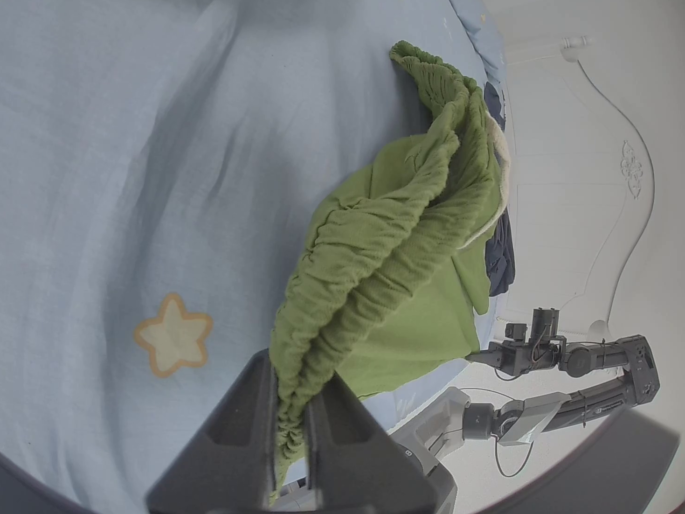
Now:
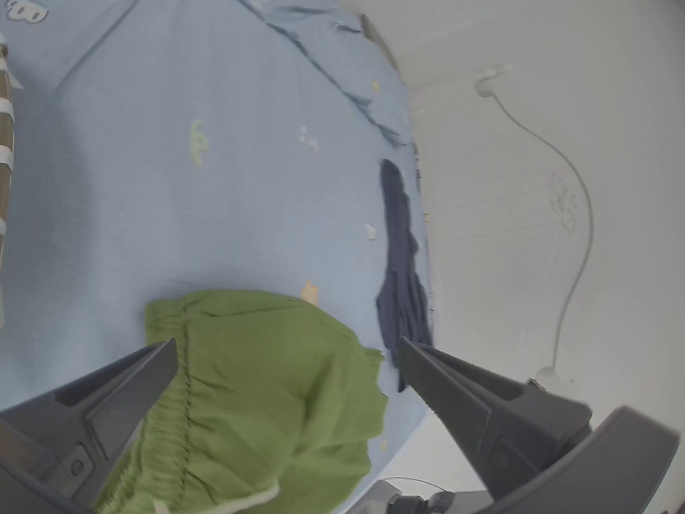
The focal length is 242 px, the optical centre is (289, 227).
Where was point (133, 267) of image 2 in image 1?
[382, 24]
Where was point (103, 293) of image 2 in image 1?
[369, 23]
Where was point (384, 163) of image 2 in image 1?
[487, 85]
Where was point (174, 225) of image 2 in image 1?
[398, 19]
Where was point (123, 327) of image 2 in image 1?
[379, 52]
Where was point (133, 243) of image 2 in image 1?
[381, 11]
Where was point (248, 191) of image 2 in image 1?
[426, 33]
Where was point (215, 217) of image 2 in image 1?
[414, 33]
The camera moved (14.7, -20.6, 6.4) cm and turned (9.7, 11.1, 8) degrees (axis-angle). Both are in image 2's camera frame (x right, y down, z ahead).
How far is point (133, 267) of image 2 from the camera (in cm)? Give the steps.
Same point in image 1: (382, 24)
Lens distortion: too large to triangulate
Estimated depth ≈ 16.8 cm
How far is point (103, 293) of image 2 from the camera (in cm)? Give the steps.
Same point in image 1: (369, 23)
Lens distortion: too large to triangulate
Estimated depth ≈ 14.7 cm
